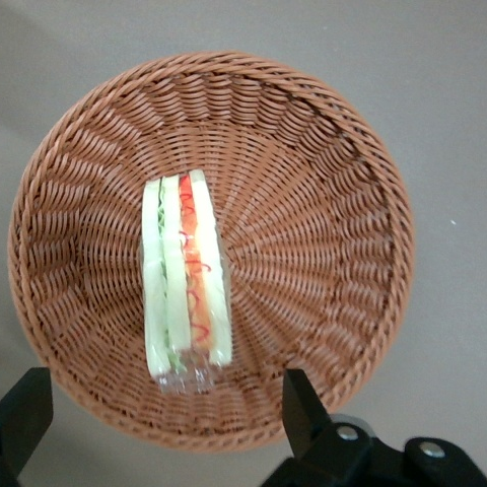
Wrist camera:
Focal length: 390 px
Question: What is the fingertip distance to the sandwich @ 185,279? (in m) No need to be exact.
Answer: It measures 0.09 meters.

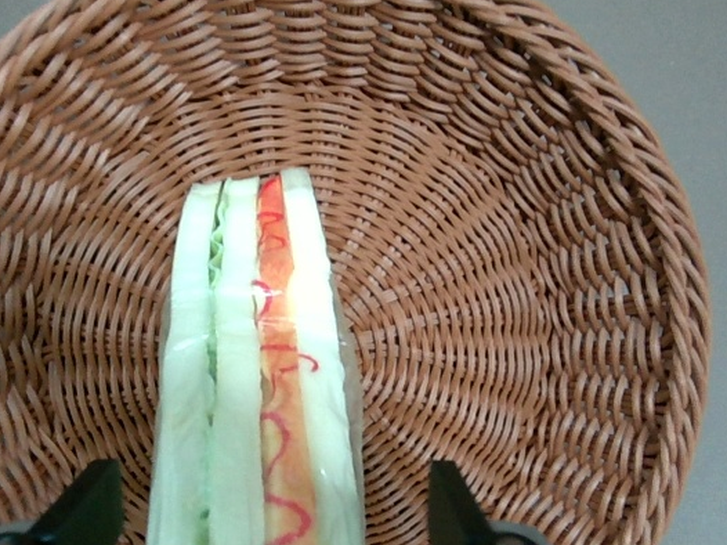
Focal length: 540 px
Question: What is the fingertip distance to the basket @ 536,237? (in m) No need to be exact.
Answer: It measures 0.15 meters.

